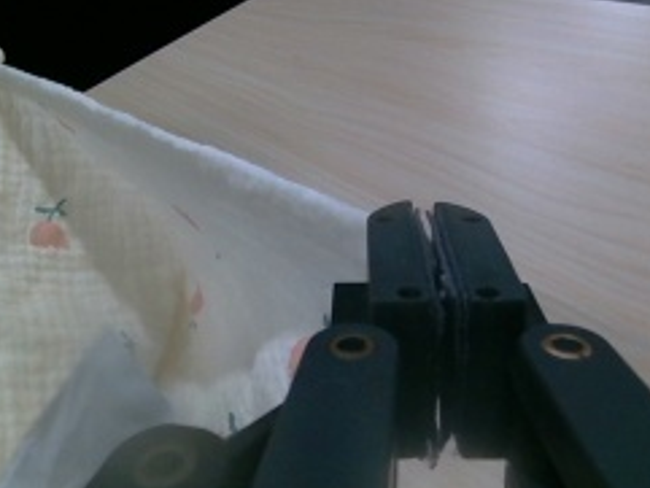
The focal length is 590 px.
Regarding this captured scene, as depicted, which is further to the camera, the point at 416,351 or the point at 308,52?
the point at 308,52

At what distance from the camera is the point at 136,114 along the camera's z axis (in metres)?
0.539

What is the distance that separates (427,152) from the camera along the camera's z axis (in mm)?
376

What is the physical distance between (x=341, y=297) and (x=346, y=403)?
2.6 centimetres

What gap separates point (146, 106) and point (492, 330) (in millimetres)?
519

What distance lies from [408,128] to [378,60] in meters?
0.112

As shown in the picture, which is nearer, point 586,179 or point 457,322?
point 457,322

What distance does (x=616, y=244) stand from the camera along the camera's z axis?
0.916ft

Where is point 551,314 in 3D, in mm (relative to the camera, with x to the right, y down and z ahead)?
(104, 32, 263)

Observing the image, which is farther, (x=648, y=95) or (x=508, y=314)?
(x=648, y=95)

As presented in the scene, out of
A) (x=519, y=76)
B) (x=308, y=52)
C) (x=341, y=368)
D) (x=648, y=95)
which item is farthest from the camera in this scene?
(x=308, y=52)

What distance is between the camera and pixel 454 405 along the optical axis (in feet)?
0.265

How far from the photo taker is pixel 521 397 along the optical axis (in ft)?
0.222

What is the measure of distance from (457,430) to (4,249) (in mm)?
266

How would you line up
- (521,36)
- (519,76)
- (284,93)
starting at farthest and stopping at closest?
(284,93) > (521,36) > (519,76)

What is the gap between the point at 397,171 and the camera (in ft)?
1.214

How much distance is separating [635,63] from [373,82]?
0.192 metres

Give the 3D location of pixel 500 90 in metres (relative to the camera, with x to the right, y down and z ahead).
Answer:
(0.125, -0.109, 0.402)

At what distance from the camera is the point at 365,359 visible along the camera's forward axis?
67 mm

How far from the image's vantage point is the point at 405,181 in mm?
360

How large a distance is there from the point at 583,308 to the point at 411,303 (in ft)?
0.699

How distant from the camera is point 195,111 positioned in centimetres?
50.7

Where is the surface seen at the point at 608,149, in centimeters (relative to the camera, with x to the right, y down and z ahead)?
(16.6, -5.5, 32.8)
